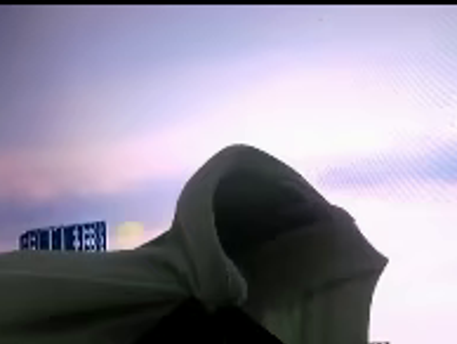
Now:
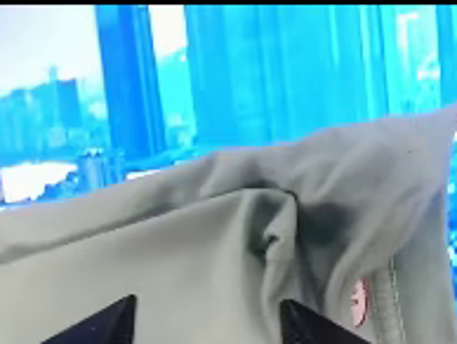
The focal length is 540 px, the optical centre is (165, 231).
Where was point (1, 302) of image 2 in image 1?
out of view
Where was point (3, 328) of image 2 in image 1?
out of view
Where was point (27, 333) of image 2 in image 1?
out of view
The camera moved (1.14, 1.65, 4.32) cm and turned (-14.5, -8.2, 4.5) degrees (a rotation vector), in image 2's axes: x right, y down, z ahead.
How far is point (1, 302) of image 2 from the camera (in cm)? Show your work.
Same point in image 1: out of view, so can't triangulate
Depth by eye: about 26.1 cm
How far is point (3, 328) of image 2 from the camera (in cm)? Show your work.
Same point in image 1: out of view, so can't triangulate
Depth by eye: about 26.3 cm
